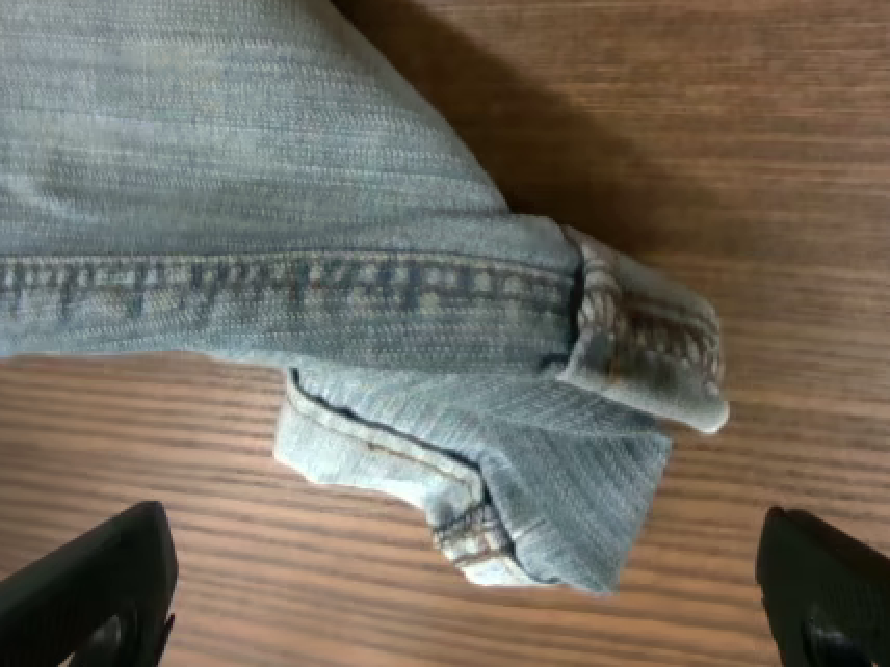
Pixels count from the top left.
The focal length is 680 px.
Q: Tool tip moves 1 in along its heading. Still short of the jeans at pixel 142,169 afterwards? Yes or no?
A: yes
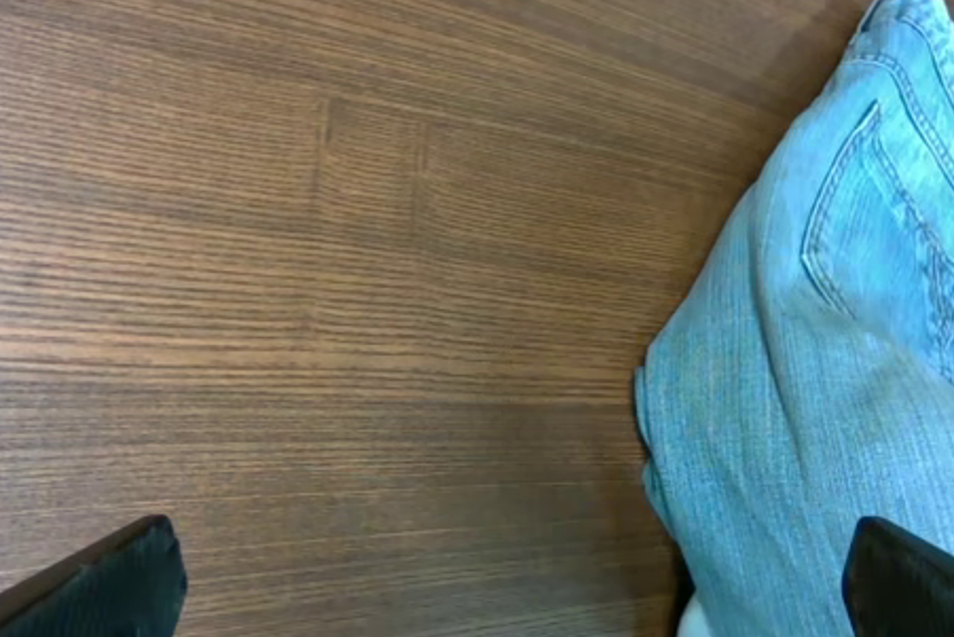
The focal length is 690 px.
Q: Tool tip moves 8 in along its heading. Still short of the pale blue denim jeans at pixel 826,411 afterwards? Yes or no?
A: no
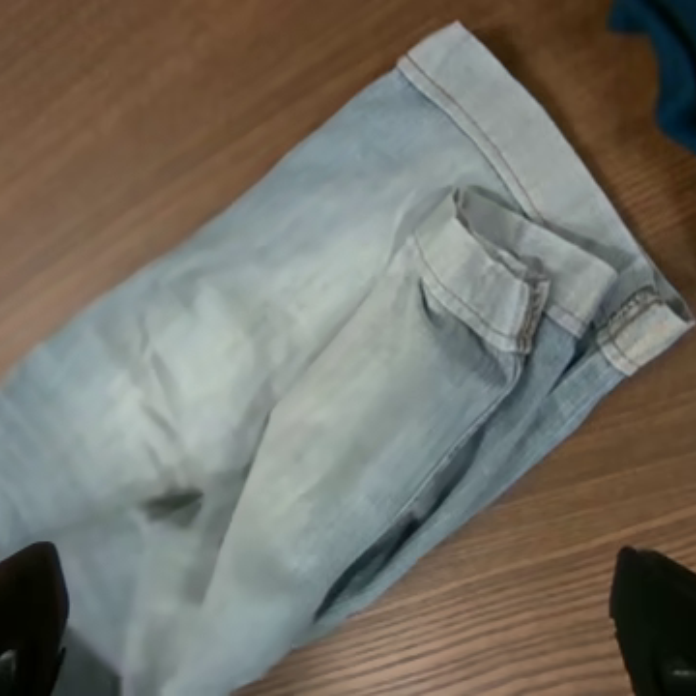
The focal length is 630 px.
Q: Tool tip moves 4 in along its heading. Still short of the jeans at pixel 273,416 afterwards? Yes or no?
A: yes
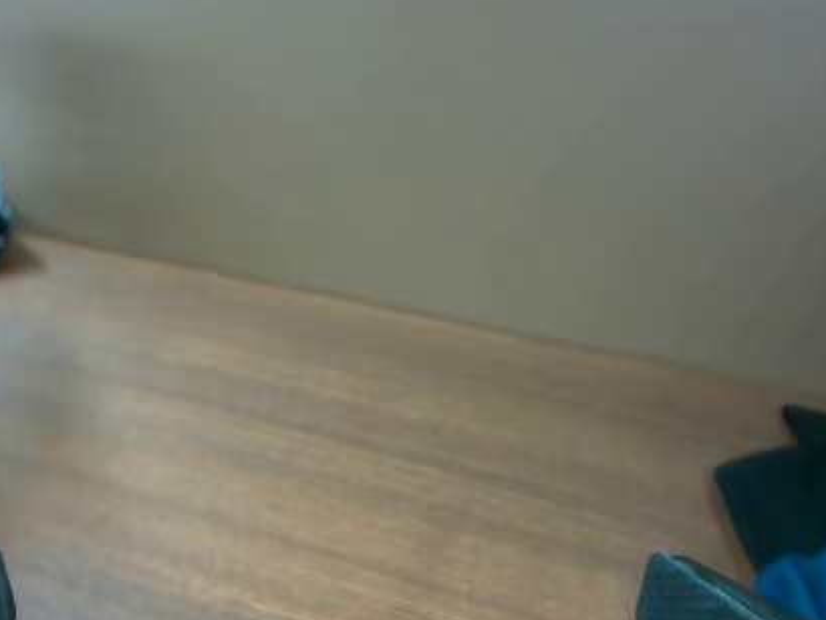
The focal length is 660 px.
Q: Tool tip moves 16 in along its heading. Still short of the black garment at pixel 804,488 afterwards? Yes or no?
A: no
